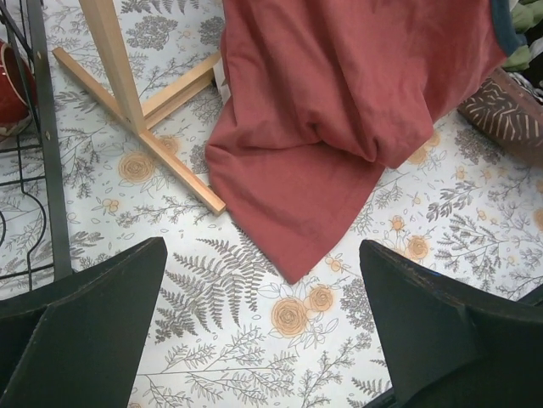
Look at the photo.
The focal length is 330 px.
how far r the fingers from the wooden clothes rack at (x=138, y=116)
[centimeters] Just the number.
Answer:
25.2
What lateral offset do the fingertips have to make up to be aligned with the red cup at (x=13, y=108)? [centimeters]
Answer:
22.6 to the left
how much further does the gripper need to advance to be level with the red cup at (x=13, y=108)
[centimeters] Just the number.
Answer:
17.5
